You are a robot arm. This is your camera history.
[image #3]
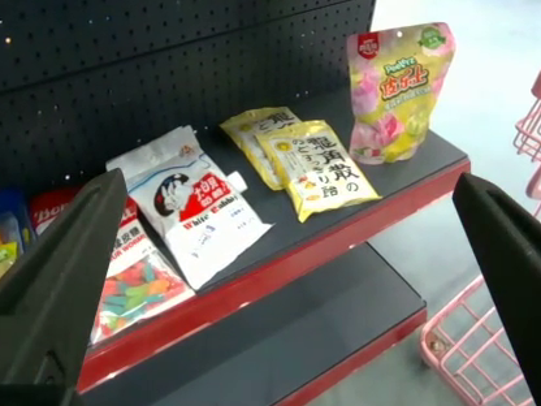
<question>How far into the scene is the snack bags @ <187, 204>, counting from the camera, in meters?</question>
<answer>0.564 m</answer>
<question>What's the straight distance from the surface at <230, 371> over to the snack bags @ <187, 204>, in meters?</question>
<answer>0.436 m</answer>
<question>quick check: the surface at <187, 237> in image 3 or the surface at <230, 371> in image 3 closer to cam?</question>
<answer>the surface at <187, 237> in image 3</answer>
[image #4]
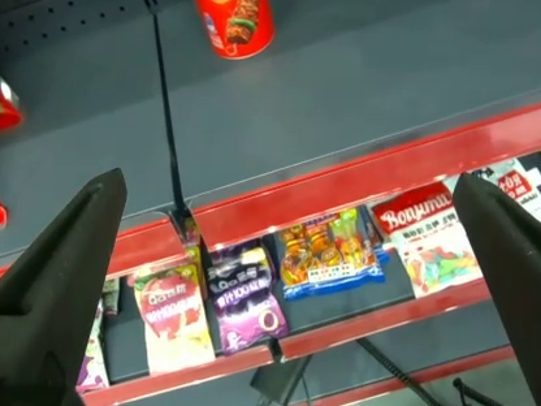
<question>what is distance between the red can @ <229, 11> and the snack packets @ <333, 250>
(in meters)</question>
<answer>0.426 m</answer>
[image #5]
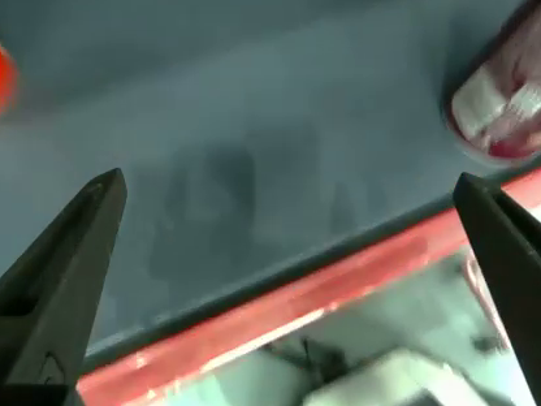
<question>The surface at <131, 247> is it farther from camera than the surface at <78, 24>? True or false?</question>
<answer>false</answer>
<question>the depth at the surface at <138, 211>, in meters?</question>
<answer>0.222 m</answer>
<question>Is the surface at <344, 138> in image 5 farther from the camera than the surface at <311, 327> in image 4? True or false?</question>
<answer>false</answer>
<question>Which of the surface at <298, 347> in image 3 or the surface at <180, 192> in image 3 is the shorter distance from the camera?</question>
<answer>the surface at <180, 192> in image 3</answer>
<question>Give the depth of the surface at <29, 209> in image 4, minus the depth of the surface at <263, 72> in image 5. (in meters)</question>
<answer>0.105 m</answer>
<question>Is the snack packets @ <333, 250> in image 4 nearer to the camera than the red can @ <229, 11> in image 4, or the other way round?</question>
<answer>the red can</answer>
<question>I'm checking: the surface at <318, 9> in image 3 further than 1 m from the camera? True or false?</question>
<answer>false</answer>
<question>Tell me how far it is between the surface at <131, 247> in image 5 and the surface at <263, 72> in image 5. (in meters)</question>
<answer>0.128 m</answer>
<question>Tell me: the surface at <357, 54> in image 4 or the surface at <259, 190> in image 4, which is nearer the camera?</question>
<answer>the surface at <259, 190> in image 4</answer>
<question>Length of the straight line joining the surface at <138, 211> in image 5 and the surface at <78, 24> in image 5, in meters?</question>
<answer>0.128 m</answer>
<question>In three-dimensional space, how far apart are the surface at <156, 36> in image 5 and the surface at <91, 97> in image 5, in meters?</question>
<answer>0.055 m</answer>
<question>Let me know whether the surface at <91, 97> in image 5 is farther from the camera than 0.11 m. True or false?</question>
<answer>true</answer>
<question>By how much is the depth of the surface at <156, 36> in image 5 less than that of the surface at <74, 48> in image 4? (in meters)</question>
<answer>0.228 m</answer>
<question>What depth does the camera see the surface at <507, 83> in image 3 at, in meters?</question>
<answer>1.985 m</answer>
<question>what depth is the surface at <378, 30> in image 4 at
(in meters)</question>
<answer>0.395 m</answer>
